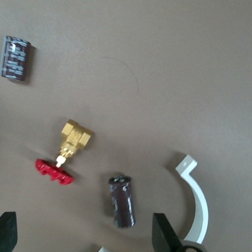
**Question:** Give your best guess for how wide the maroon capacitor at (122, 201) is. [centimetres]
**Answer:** 2.5 cm

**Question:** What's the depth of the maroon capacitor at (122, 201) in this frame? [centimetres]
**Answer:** 28.9 cm

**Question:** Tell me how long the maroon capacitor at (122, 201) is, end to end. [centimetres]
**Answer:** 6.6 cm

